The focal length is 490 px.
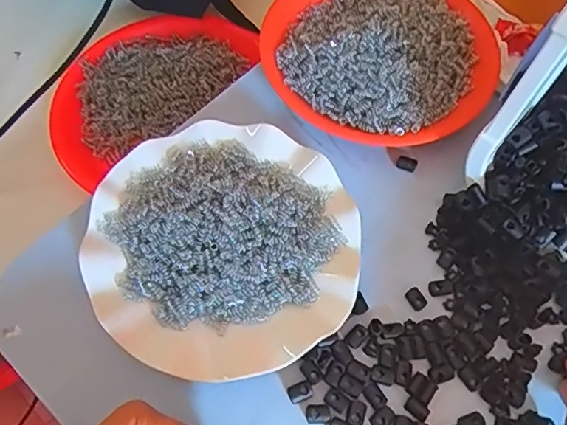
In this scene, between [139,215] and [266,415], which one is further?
[139,215]

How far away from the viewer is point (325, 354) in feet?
1.06

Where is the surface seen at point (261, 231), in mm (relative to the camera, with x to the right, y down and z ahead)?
(-15, 13, 334)

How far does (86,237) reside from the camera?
0.33 metres

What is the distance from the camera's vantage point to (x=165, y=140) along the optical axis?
0.37m

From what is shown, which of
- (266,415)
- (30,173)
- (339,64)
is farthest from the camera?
(30,173)

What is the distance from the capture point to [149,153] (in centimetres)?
36.1

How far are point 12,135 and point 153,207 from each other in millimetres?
184

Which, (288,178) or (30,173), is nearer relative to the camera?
(288,178)

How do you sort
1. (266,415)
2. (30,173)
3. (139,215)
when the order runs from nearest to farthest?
(266,415), (139,215), (30,173)

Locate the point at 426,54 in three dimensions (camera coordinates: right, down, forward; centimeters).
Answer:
(11.5, -12.8, 39.8)

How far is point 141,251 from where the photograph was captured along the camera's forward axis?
1.086 feet

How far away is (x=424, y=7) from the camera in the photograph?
407 mm

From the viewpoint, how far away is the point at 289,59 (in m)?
0.40

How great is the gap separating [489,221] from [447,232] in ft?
0.10

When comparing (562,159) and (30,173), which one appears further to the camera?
(30,173)

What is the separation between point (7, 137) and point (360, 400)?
14.20 inches

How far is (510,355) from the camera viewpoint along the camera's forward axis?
0.33 meters

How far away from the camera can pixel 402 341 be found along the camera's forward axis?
1.070ft

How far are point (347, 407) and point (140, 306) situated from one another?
0.481 feet

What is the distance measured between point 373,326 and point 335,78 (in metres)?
0.19

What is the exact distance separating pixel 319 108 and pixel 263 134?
0.168 ft

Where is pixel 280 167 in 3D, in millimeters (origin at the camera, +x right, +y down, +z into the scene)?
(-2, -34, 370)
